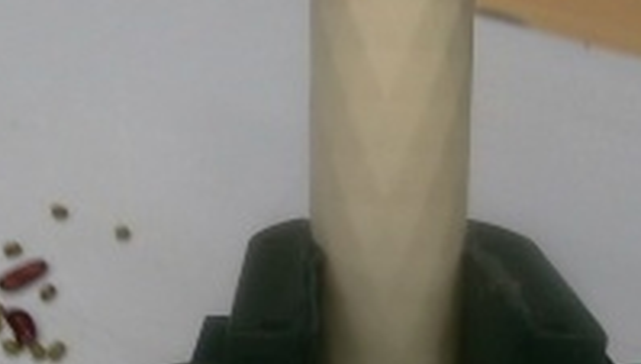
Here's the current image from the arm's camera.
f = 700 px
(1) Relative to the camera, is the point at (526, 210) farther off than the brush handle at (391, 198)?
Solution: Yes
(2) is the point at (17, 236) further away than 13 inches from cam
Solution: No
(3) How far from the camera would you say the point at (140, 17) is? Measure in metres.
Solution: 0.34 metres
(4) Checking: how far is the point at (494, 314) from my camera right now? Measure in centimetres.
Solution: 8 centimetres
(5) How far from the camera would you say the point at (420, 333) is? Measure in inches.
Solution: 4 inches
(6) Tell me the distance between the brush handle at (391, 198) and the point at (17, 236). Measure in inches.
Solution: 8 inches
